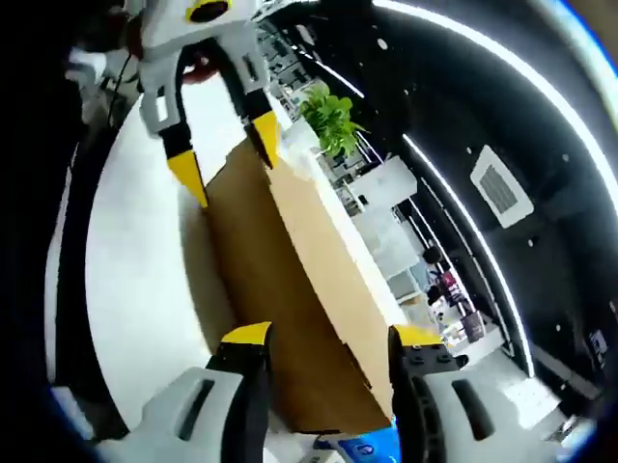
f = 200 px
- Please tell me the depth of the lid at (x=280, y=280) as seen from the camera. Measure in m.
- 0.152 m.
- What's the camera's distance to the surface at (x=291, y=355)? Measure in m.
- 0.139 m.
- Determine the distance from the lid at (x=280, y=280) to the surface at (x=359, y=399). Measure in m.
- 0.111 m.
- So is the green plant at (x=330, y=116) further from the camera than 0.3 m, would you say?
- Yes.
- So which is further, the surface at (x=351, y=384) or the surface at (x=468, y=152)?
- The surface at (x=468, y=152).
